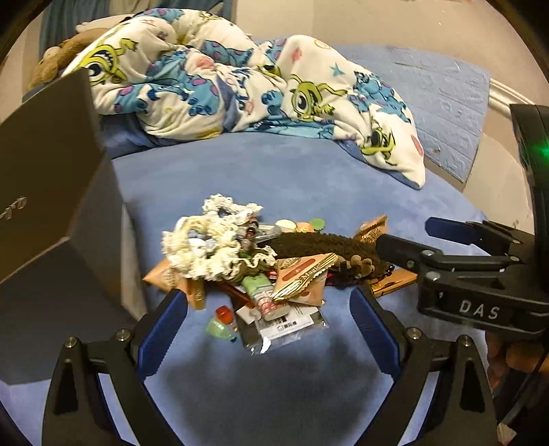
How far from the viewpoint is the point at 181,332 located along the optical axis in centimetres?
15.2

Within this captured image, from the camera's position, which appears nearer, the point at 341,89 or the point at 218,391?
the point at 218,391

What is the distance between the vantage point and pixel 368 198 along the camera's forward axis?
0.315 m

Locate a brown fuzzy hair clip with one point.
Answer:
(326, 245)

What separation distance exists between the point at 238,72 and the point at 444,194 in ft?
2.185

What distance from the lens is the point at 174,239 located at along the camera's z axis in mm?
149

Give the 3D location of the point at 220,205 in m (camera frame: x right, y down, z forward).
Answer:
(-0.070, -0.023, 0.267)

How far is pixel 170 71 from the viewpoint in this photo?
45.1 cm

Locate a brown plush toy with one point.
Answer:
(61,58)

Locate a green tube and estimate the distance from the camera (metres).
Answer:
(263, 295), 0.156 metres

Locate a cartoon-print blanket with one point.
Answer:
(240, 85)

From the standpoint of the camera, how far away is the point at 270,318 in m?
0.145

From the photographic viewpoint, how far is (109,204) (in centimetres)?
14.9

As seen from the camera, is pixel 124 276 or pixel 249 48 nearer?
pixel 124 276

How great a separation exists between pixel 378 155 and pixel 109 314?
0.467 metres

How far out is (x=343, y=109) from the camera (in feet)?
1.644

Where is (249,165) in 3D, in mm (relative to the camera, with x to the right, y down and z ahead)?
(-48, -112, 398)

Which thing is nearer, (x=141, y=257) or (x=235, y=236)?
(x=235, y=236)

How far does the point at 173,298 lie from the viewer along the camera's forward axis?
94 mm

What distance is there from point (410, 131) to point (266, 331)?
536 mm

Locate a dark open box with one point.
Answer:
(51, 192)

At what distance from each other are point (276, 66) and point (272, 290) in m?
0.715
